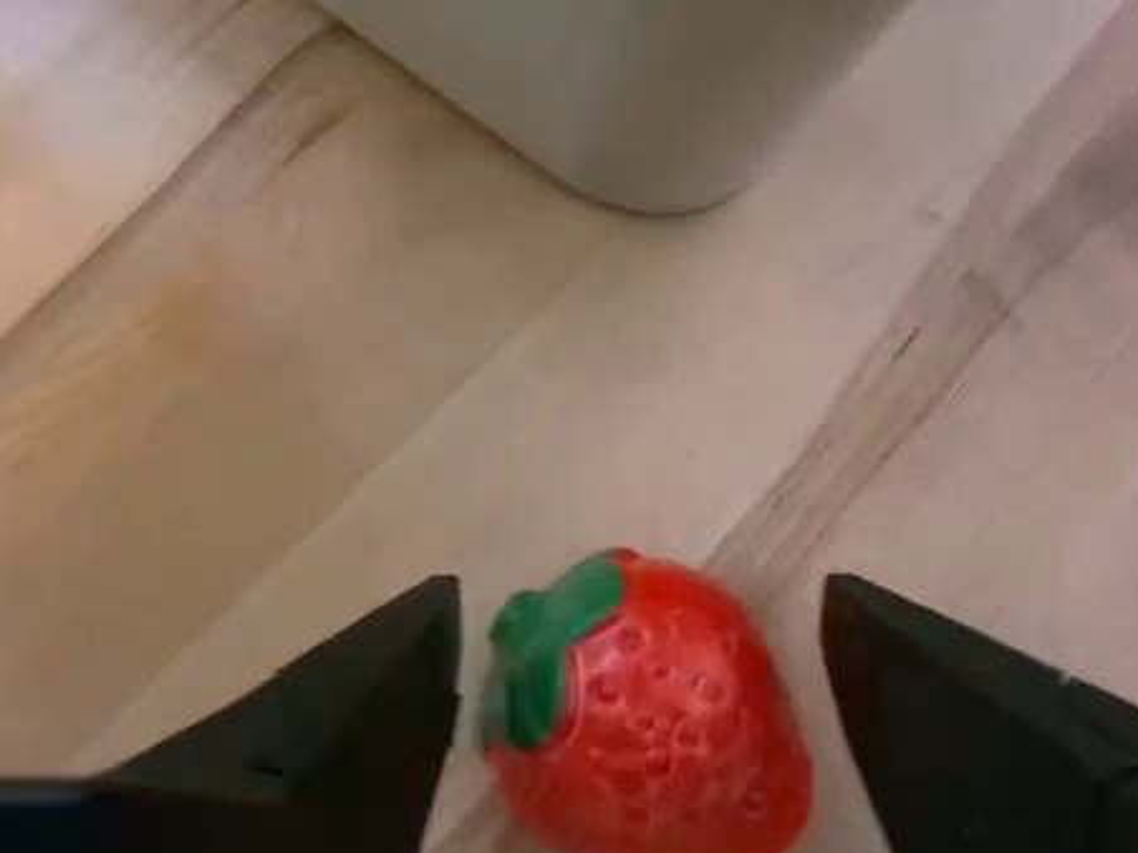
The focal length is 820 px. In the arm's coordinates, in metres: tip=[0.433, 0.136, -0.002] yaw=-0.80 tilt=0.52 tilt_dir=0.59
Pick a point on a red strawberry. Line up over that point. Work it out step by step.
Red strawberry: pixel (642, 720)
Going straight down, the gripper lands at: (647, 604)
Offset right in the picture ≈ -0.005 m
Offset up in the picture ≈ -0.012 m
Picture right, in the arm's axes = (cos(yaw), sin(yaw)) = (cos(-0.80), sin(-0.80)) = (0.697, -0.717)
Picture up, in the arm's axes = (-sin(yaw), cos(yaw)) = (0.717, 0.697)
Move = offset right · picture right + offset up · picture up = -0.005 · (0.697, -0.717) + (-0.012) · (0.717, 0.697) = (-0.012, -0.005) m
Target = tip + move = (0.433, 0.136) + (-0.012, -0.005) = (0.421, 0.131) m
Length of the move = √((-0.012)² + (-0.005)²) = 0.013 m
Already lined up (within 0.02 m)? 0.013 < 0.02, so yes
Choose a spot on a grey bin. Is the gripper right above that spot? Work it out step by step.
Grey bin: pixel (629, 89)
Going straight down, the gripper lands at: (647, 604)
Offset right in the picture ≈ -0.005 m
Offset up in the picture ≈ 0.061 m
Picture right, in the arm's axes = (cos(yaw), sin(yaw)) = (cos(-0.80), sin(-0.80)) = (0.697, -0.717)
Picture up, in the arm's axes = (-sin(yaw), cos(yaw)) = (0.717, 0.697)
Move = offset right · picture right + offset up · picture up = -0.005 · (0.697, -0.717) + 0.061 · (0.717, 0.697) = (0.040, 0.046) m
Target = tip + move = (0.433, 0.136) + (0.040, 0.046) = (0.473, 0.182) m
Length of the move = √(0.040² + 0.046²) = 0.061 m
Lined up (within 0.02 m)? 0.061 ≥ 0.02, so no
